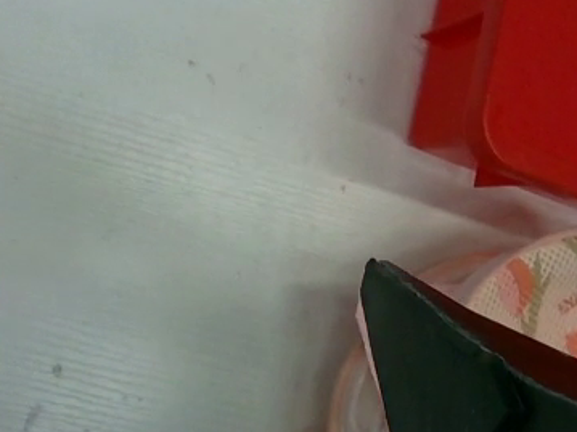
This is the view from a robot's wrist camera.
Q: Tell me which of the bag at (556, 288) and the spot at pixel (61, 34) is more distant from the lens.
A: the bag at (556, 288)
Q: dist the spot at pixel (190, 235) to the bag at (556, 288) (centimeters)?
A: 17.5 centimeters
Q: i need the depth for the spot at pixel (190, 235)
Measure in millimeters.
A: 296 millimeters
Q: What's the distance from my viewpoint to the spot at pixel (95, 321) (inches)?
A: 10.9 inches
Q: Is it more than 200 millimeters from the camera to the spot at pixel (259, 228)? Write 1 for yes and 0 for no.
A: 1
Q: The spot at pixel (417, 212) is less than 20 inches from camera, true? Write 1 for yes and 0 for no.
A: 1
